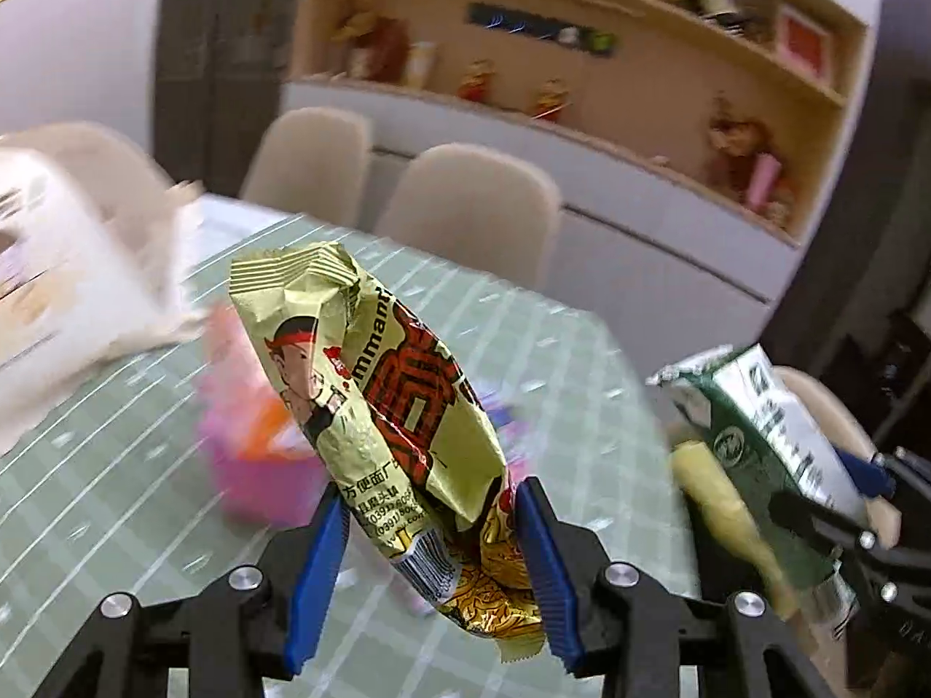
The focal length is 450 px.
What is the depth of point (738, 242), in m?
0.97
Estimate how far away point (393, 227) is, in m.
1.03
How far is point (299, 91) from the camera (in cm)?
120.6
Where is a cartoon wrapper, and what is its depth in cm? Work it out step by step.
Location: (397, 425)
Edges: (338, 485), (477, 398)
Size in pixels = sqrt((477 - 338)^2 + (485 - 398)^2) = 164 px
Actual size: about 4.3 cm
Depth = focal length * actual size / size in pixels = 450 * 4.3 / 164 = 11.8 cm
